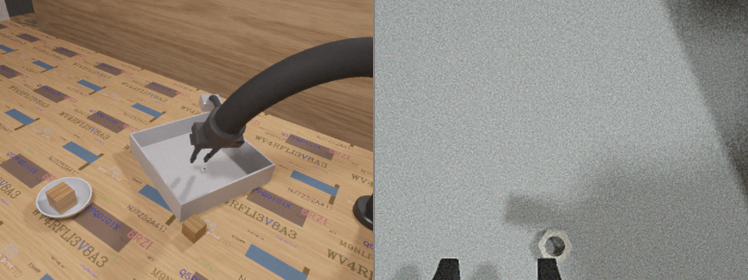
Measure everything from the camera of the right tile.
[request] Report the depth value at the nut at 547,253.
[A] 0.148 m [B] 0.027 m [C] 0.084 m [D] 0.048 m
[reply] A
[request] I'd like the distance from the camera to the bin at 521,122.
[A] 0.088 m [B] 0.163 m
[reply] B
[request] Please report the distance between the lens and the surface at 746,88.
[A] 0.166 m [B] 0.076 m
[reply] A
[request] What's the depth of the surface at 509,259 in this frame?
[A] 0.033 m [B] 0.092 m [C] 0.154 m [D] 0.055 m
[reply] C
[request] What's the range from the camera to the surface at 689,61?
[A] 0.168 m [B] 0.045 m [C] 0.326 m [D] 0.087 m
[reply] A
